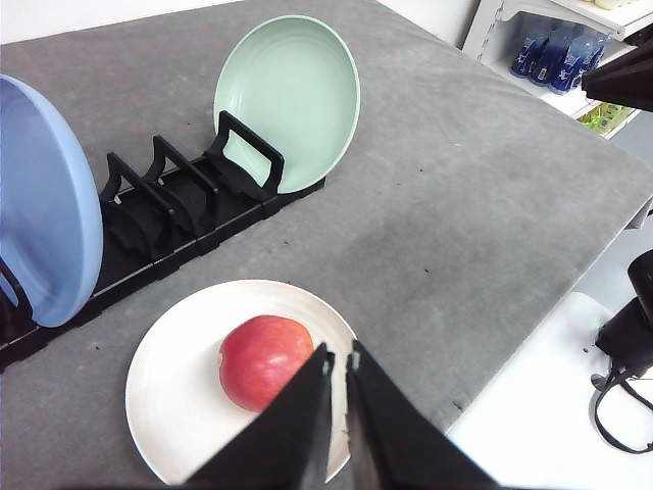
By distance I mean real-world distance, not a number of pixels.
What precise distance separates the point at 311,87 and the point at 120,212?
25.9 centimetres

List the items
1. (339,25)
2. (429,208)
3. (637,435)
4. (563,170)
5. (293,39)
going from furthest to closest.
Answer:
(339,25) > (563,170) > (429,208) > (293,39) > (637,435)

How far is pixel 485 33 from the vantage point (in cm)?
158.8

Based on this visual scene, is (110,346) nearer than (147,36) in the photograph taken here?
Yes

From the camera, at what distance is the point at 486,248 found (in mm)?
594

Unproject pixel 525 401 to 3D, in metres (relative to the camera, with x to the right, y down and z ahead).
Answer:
(0.184, 0.155, 0.459)

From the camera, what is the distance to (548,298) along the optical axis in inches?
21.91

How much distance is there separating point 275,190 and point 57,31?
0.492m

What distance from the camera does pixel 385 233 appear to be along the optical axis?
1.895 feet

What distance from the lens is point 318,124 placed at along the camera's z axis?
55.2 cm

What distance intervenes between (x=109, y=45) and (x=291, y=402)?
0.807 meters

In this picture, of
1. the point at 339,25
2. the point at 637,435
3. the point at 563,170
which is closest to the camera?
the point at 637,435

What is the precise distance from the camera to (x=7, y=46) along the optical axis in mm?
679

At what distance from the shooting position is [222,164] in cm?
57.2

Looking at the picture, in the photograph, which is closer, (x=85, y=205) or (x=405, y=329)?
(x=85, y=205)

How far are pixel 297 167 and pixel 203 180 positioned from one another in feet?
0.412

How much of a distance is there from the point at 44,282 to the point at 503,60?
1.778m

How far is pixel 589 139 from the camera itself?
32.52 inches

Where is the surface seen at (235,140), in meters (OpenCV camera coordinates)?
(-0.129, -0.128, 0.572)

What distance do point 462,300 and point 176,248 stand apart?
12.53 inches

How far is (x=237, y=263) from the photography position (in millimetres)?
505

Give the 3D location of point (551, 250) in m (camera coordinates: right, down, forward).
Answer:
(0.279, 0.009, 0.614)

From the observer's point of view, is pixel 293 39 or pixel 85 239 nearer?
pixel 85 239
